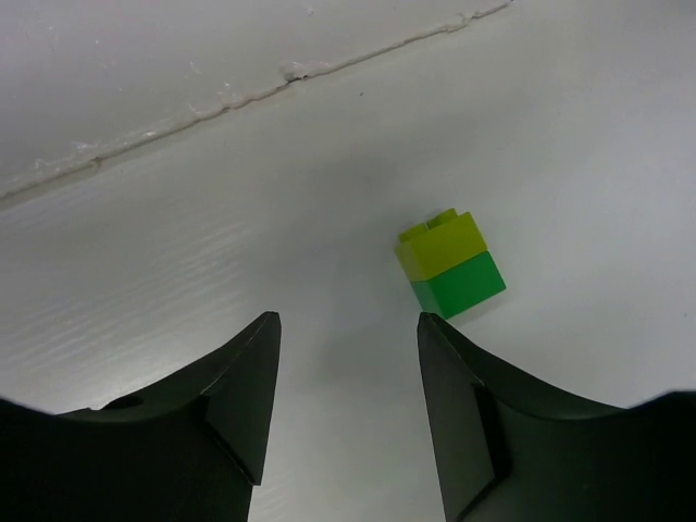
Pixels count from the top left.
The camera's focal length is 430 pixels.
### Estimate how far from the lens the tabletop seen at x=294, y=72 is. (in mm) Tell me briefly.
Maybe 210 mm.

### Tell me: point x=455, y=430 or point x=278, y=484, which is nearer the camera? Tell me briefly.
Going with point x=455, y=430.

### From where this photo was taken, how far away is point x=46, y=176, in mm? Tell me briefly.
196 mm.

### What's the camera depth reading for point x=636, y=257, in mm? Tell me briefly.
228 mm.

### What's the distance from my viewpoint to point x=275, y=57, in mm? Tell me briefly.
Approximately 210 mm.

